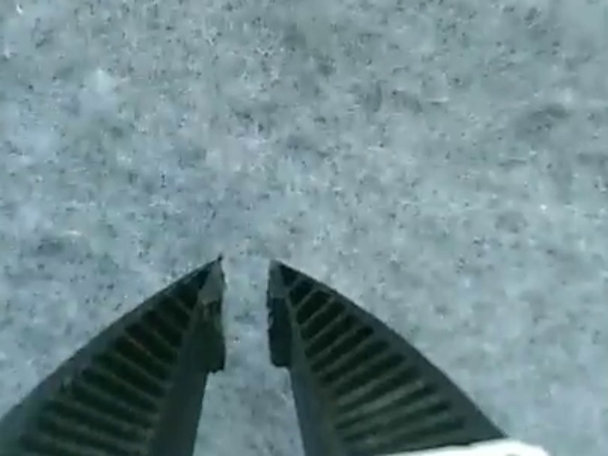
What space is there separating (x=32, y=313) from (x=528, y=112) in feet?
0.346

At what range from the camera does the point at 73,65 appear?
5.36 inches

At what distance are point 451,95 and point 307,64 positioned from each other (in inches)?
1.14

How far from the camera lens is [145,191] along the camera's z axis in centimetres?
13.6

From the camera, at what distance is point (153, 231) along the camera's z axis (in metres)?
0.135

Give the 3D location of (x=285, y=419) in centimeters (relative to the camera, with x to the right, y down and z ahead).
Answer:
(-0.4, 3.7, 13.4)

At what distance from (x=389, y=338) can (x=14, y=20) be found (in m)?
0.099

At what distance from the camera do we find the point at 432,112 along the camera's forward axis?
13.4 cm

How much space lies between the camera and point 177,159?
0.135m

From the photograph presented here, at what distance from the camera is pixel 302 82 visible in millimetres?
135

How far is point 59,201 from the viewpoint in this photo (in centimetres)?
13.6

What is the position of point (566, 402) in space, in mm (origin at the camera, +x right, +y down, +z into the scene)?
(48, 32, 131)

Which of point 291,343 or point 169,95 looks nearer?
point 291,343

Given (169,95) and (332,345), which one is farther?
(169,95)

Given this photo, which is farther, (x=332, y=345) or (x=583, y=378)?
(x=583, y=378)

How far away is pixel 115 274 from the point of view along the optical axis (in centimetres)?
13.6

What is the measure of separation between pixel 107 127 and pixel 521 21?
84 millimetres

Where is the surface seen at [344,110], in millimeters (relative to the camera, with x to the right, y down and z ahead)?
(8, -23, 134)

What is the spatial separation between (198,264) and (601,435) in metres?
0.081

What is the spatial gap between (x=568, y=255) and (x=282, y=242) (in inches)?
2.12

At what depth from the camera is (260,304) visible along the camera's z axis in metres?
0.135
